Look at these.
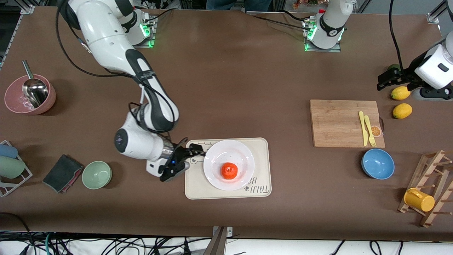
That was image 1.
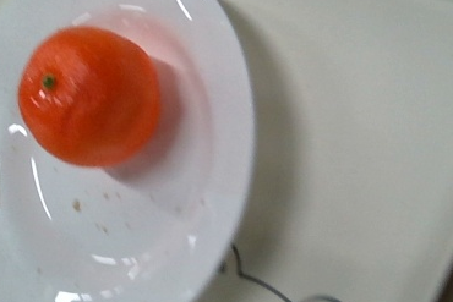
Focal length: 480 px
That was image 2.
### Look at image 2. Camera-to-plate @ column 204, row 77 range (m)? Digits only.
0.240

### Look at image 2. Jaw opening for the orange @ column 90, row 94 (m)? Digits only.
0.071

